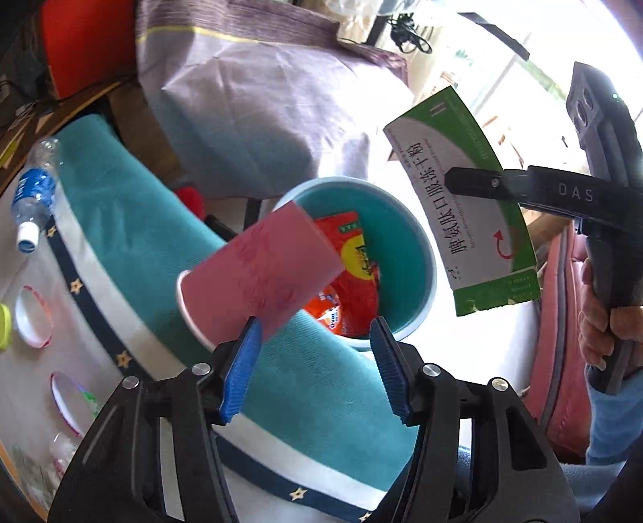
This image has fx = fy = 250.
Question: Going by depth from the camera, is the spot at [287, 179] the nearer one relative to the spot at [217, 246]?
Answer: Nope

Question: Say the depth of the spot at [178, 258]. Roughly is fine. Say it as you would aloud.
Answer: One hundred eighty-nine millimetres

Question: Can you tell how far the spot at [404, 138] is from the camera? Roughly is fine. Say it as you would aloud.
Answer: One hundred sixty-one millimetres

Question: If I'm looking through this camera, how far away is the spot at [166, 227]? Roughly is fine. Say it as you would aloud.
Answer: One hundred ninety-six millimetres

Question: In this image, is the spot at [314, 260] over 81 millimetres away from the camera?
Answer: Yep

Question: how far away is the spot at [190, 151] from the camera in this shot
Roughly is fine. Say it as you would aloud.
Answer: Four hundred four millimetres

Question: Report the point-to-point distance between the spot at [166, 227] and the spot at [287, 179]. Roughly is fine. Say it as you would aloud.
Answer: Two hundred seventeen millimetres

